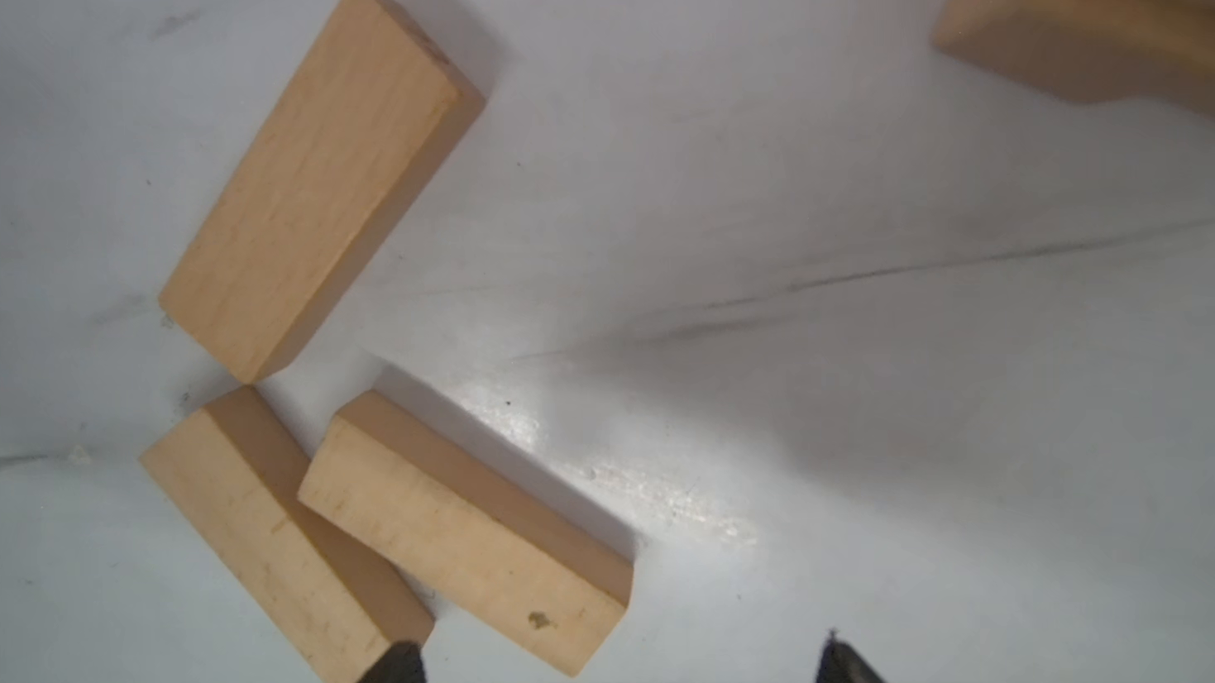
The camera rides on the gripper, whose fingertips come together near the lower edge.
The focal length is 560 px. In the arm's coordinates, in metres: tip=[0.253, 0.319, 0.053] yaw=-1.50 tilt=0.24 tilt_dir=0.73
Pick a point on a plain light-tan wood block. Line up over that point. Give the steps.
Plain light-tan wood block: at (374, 109)
Spot straight below the gripper: (636, 533)
Gap right in the picture ~ -0.046 m
Gap up in the picture ~ 0.087 m
Picture right, in the arm's axes = (cos(yaw), sin(yaw)) = (cos(-1.50), sin(-1.50)) = (0.071, -0.997)
Picture up, in the arm's axes = (-sin(yaw), cos(yaw)) = (0.997, 0.071)
Move = gap right * picture right + gap up * picture up = -0.046 * (0.071, -0.997) + 0.087 * (0.997, 0.071) = (0.083, 0.052) m
Goal = tip + move = (0.253, 0.319) + (0.083, 0.052) = (0.336, 0.371) m
Length of the move = sqrt(0.083**2 + 0.052**2) = 0.098 m
Lined up already (within 0.02 m)? 0.098 >= 0.02, so no
